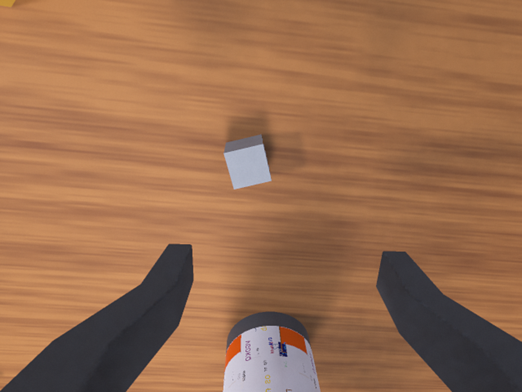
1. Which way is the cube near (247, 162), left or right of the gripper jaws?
Left.
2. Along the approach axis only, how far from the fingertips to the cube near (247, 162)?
Around 8.2 centimetres.
